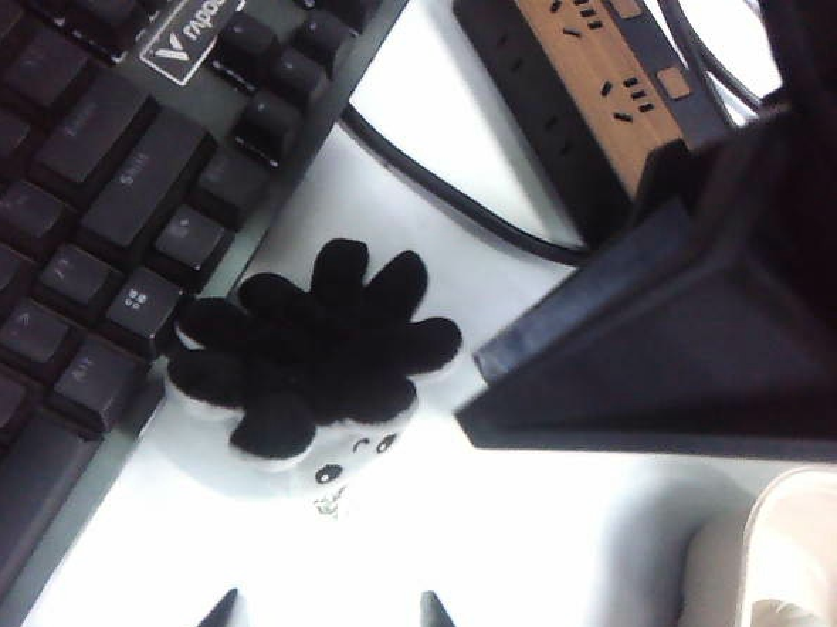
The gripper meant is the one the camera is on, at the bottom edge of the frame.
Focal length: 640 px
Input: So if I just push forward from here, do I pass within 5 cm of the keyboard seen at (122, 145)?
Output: No.
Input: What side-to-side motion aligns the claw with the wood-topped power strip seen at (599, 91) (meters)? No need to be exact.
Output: Approximately 0.09 m right.
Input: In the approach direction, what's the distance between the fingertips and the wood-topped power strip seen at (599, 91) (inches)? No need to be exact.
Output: That'd be 8 in.
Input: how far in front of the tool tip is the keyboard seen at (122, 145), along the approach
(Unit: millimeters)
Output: Looks like 124 mm.
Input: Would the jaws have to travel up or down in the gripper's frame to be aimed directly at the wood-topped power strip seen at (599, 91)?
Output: The gripper should go up.
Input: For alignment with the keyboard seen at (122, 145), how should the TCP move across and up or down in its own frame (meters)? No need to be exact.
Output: Shift 0.07 m left and 0.04 m up.
